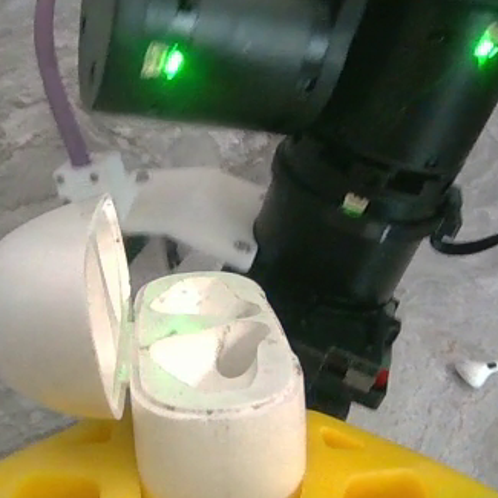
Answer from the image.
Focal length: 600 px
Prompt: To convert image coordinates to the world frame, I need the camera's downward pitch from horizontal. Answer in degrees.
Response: 43

